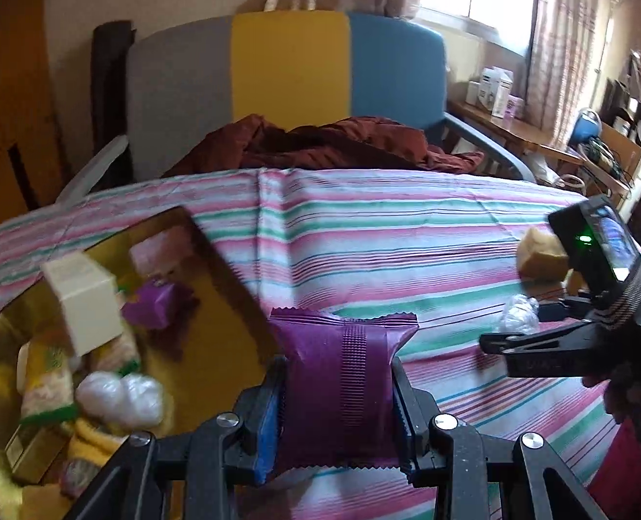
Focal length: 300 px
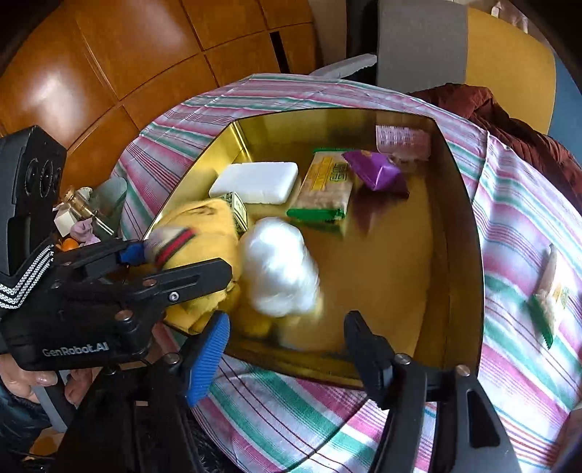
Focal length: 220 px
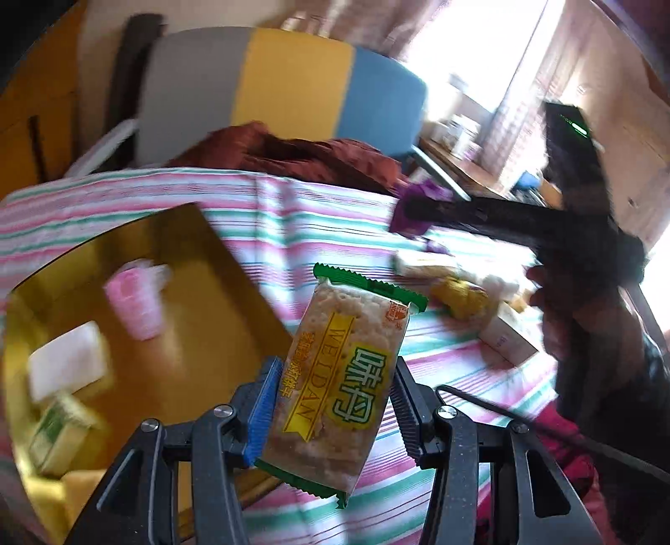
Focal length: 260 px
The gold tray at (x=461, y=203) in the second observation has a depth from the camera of fourteen centimetres.
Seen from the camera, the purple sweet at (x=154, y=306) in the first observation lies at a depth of twenty-two centimetres.
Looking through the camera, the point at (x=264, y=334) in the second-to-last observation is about seventeen centimetres away.
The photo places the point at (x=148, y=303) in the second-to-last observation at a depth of eight centimetres.
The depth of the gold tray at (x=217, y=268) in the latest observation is twenty-six centimetres.
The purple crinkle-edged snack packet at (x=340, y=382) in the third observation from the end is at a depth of nine centimetres.
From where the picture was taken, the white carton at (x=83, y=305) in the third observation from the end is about seventeen centimetres away.
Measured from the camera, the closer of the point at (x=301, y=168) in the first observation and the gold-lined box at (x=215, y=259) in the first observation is the gold-lined box at (x=215, y=259) in the first observation.
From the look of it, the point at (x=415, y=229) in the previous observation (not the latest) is eighteen centimetres from the camera.
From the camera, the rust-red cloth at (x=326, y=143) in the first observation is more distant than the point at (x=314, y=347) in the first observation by forty-eight centimetres.
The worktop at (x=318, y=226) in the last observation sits thirty-seven centimetres from the camera.
